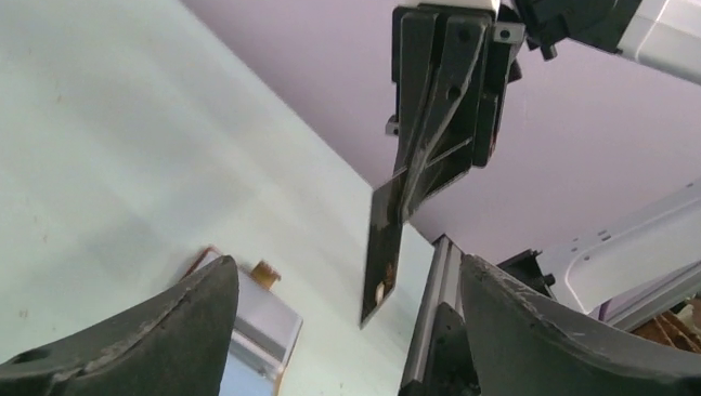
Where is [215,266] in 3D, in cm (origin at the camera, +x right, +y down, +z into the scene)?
(-3.9, 2.0, 13.2)

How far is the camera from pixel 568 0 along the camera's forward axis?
321 mm

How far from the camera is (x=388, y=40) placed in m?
0.727

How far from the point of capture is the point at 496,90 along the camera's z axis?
0.297 m

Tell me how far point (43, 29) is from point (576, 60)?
660 mm

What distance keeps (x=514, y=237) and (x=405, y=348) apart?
373 millimetres

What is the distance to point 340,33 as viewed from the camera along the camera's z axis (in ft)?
2.429

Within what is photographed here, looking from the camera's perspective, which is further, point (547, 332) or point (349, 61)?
point (349, 61)

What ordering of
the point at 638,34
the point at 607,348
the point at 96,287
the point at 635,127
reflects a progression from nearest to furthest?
the point at 607,348 → the point at 96,287 → the point at 638,34 → the point at 635,127

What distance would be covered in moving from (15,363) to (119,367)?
17mm

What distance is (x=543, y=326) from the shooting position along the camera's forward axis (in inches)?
3.41

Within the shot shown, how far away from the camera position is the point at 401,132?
0.282 metres

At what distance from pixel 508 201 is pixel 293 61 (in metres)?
0.423

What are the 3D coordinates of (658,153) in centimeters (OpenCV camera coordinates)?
(45.3, -6.6, 67.9)

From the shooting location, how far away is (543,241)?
76.7 cm

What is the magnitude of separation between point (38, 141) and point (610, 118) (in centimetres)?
70.5

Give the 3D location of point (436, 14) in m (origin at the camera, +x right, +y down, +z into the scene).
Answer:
(0.050, -0.106, 0.272)

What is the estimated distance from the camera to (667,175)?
684 millimetres

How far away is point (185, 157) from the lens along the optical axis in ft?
1.508

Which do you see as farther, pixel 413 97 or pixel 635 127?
pixel 635 127

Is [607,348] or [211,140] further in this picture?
[211,140]

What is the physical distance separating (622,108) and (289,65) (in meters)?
0.514

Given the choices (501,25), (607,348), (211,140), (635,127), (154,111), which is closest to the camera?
(607,348)
